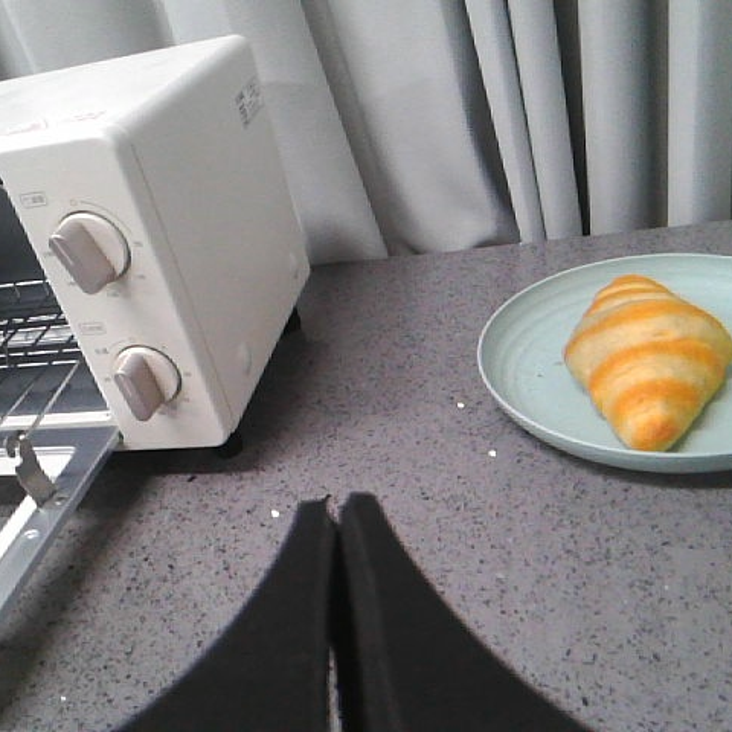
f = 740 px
Question: What is the 3D position of the golden-orange striped bread relative to the camera, given as x, y, z in centimeters with axes x right, y down, z forward?
Answer: (15.3, 0.2, 37.8)

